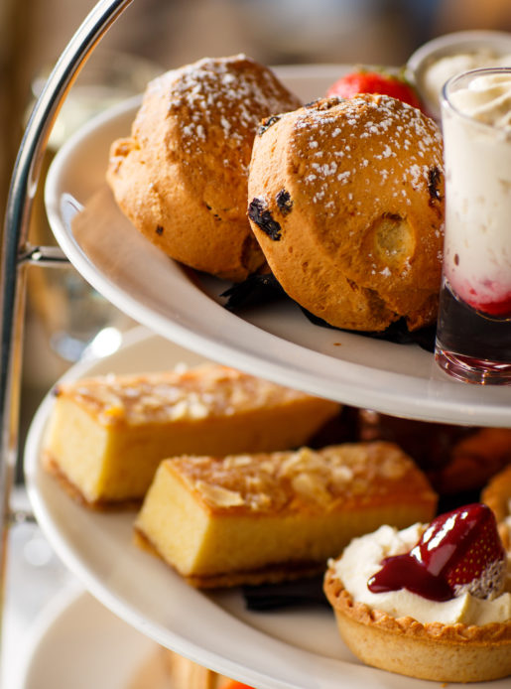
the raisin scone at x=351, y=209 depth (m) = 0.354
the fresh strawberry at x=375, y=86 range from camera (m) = 0.430
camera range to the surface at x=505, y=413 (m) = 0.326
